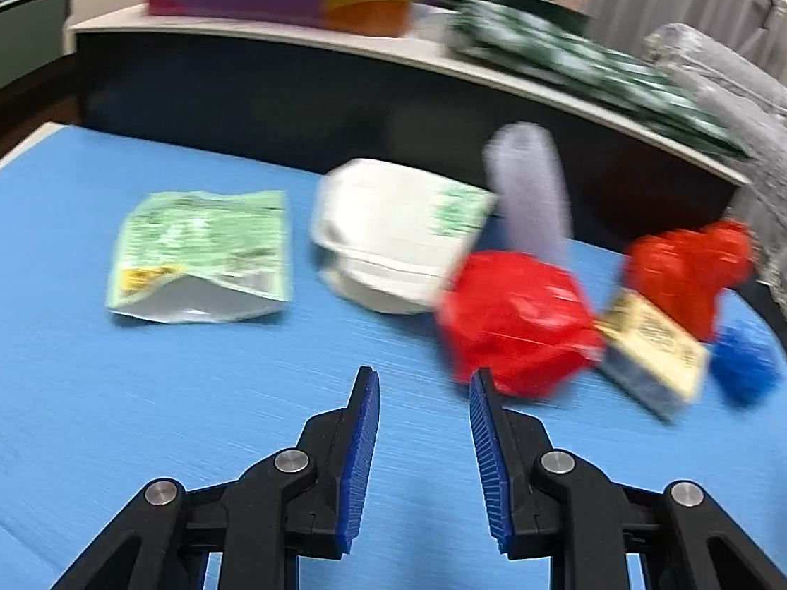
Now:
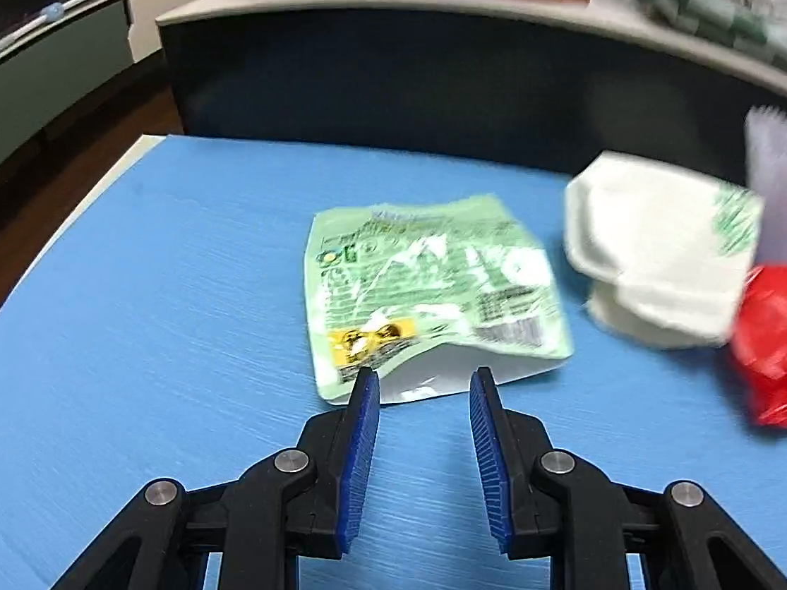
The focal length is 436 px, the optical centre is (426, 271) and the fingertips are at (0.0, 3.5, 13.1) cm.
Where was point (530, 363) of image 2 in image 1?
[253, 301]
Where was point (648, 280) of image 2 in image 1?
[369, 254]
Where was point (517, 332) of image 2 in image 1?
[251, 280]
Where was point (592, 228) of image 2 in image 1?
[333, 212]
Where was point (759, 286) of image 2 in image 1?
[482, 267]
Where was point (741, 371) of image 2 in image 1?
[446, 335]
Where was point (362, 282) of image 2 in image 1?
[156, 237]
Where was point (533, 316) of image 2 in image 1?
[269, 271]
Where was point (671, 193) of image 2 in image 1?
[405, 188]
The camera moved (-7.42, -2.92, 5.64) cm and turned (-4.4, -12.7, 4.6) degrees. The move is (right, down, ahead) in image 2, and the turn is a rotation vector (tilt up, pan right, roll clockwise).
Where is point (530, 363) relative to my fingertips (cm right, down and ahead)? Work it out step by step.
Same point in image 1: (253, 301)
Lens distortion: too large to triangulate
Estimated depth ≈ 15.6 cm
Right of the camera ≈ 3.9 cm
Down from the camera ≈ 3.4 cm
From the fingertips = (right, down, depth) - fingertips = (3.9, 3.4, 15.6) - (0.0, 3.5, 13.1) = (3.9, -0.1, 2.5) cm
Between the fingers? no
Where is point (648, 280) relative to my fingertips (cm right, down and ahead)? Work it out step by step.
Same point in image 1: (369, 254)
Lens distortion: too large to triangulate
Estimated depth ≈ 16.5 cm
Right of the camera ≈ 9.3 cm
Down from the camera ≈ 0.4 cm
From the fingertips = (right, down, depth) - fingertips = (9.3, 0.4, 16.5) - (0.0, 3.5, 13.1) = (9.3, -3.1, 3.4) cm
Between the fingers? no
